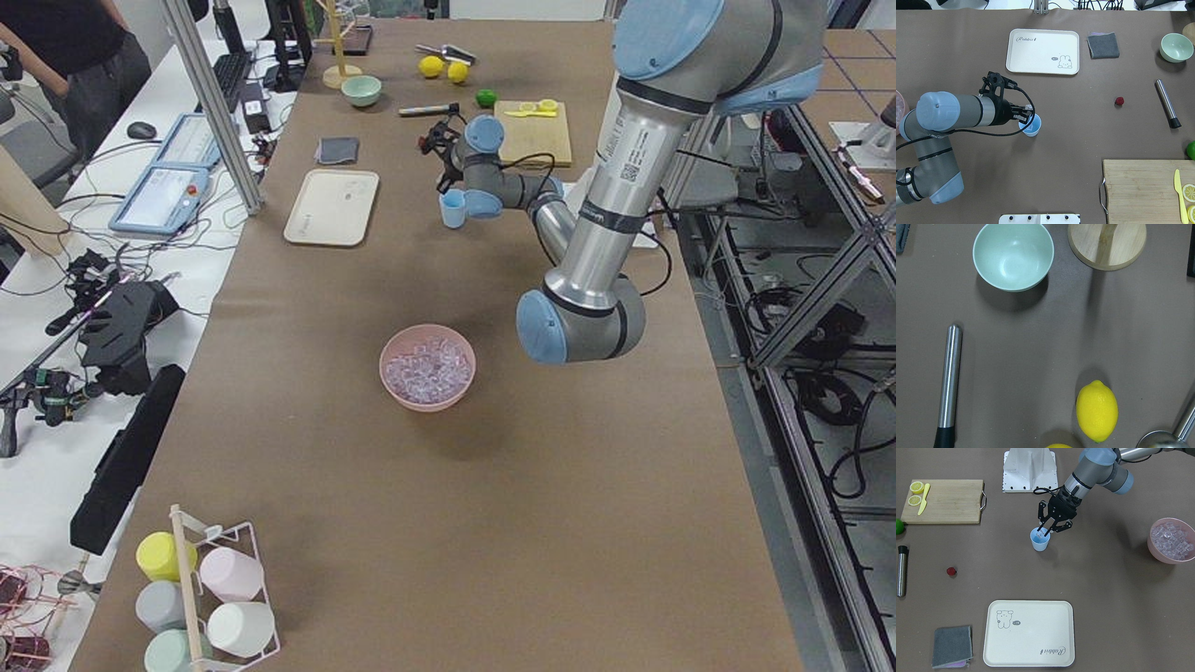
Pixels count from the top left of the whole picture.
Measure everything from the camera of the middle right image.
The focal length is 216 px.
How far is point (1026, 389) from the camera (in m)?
0.379
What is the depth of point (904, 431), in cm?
37.1
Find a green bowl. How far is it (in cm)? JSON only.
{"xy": [1012, 256], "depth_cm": 40.6}
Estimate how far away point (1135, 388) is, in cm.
37.8
